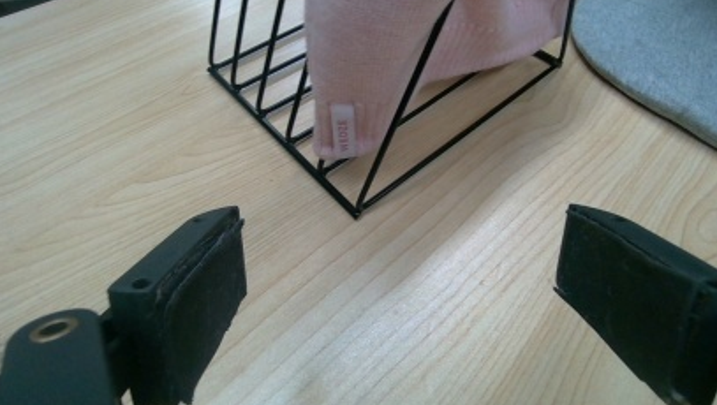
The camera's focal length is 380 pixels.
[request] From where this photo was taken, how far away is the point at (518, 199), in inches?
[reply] 8.1 in
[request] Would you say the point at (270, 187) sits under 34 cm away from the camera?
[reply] yes
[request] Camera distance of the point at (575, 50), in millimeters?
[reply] 278 mm
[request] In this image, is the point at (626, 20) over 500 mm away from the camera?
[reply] no
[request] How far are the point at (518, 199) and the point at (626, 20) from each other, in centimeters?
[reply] 19.9 cm
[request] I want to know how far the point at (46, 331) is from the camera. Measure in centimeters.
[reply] 6.1 cm
